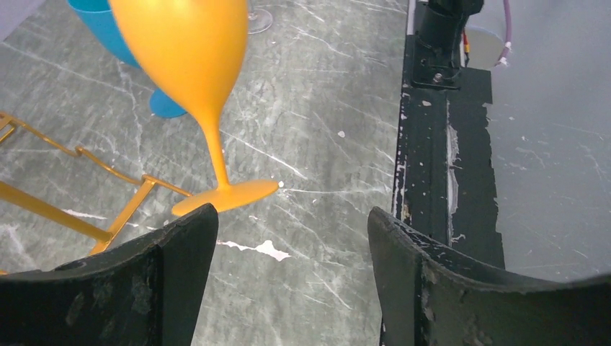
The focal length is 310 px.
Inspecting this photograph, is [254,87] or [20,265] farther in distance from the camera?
[254,87]

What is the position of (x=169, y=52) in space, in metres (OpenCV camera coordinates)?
(-0.075, -0.068, 0.171)

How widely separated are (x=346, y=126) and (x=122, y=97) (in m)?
0.338

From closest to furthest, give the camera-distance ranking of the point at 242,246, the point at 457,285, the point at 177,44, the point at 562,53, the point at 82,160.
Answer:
1. the point at 457,285
2. the point at 177,44
3. the point at 242,246
4. the point at 82,160
5. the point at 562,53

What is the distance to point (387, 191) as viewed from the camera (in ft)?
1.203

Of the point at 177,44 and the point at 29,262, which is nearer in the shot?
the point at 177,44

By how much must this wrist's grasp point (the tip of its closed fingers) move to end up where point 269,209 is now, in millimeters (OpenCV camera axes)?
(-35, 22, 213)

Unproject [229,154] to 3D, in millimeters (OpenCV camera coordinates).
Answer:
(-97, -26, 404)

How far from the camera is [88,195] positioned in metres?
0.384

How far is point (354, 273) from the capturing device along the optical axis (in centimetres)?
32.2

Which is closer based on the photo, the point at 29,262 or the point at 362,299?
the point at 362,299

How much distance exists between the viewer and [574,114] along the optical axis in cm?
40.4

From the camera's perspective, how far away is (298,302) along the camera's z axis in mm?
311

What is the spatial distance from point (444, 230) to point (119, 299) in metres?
0.330

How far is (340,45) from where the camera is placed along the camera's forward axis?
0.498 m

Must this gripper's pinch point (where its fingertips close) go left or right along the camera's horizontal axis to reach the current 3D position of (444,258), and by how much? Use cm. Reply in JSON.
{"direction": "right", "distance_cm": 4.5}

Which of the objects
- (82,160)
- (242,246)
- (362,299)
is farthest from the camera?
(82,160)

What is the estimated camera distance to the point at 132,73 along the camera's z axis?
1.611 ft

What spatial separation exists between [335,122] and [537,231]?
263 mm

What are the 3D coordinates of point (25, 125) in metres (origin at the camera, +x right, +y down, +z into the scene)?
(-0.385, -0.068, 0.424)

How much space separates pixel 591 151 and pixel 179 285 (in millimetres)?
483

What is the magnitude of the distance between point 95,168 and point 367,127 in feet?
1.188

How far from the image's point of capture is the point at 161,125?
0.434 metres

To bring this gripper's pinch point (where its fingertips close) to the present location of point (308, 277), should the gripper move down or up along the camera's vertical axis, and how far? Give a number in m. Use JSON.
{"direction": "down", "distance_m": 0.088}

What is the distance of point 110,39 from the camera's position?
1.065 ft

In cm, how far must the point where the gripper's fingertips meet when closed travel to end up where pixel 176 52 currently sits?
10.9

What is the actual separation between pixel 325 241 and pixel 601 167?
0.340 metres
